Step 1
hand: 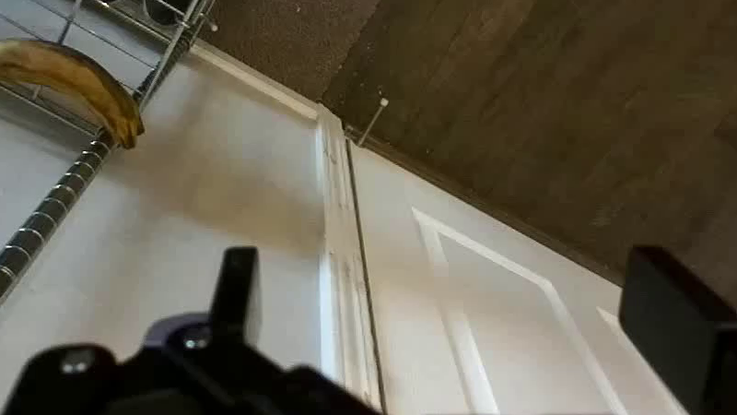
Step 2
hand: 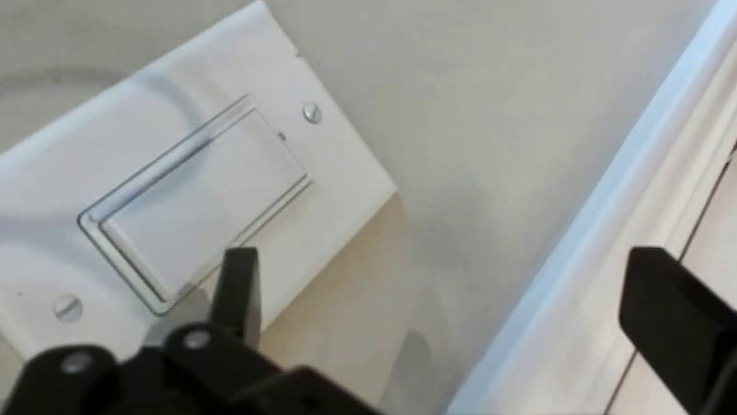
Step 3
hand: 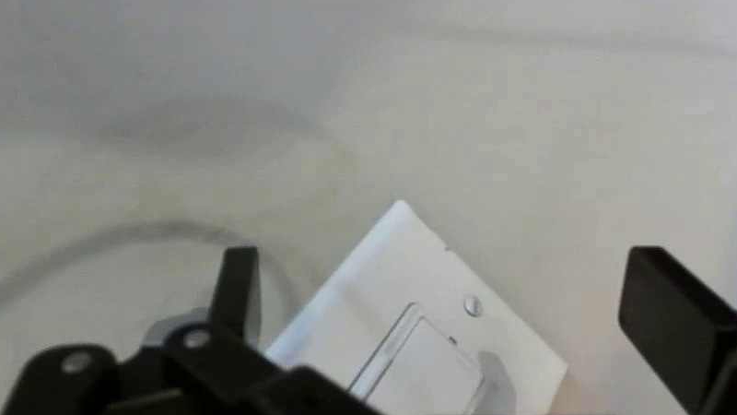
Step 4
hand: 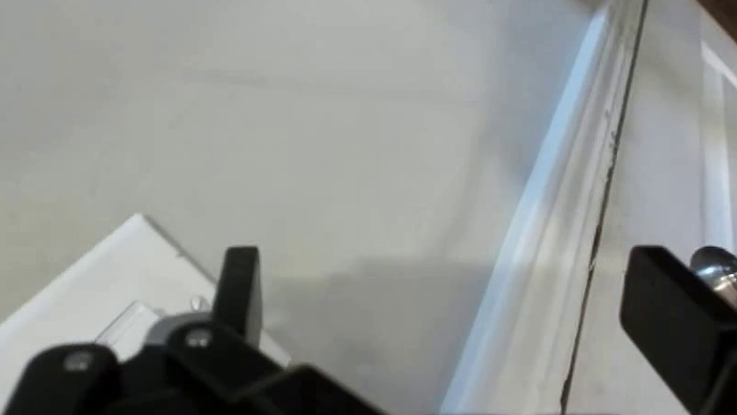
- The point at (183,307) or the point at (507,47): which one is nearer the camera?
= point at (183,307)
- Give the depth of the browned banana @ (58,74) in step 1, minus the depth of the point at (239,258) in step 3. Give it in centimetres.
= 46.7
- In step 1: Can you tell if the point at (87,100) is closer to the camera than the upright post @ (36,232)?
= No
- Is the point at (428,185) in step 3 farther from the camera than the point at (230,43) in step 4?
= No
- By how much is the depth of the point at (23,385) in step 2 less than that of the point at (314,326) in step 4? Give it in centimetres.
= 17.1
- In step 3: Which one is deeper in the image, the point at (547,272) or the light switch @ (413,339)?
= point at (547,272)
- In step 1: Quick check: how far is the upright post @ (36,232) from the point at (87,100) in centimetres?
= 19.1
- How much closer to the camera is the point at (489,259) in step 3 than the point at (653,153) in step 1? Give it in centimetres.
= 127.1
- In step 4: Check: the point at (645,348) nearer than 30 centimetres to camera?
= Yes
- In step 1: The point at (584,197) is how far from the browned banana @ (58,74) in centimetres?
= 119.9
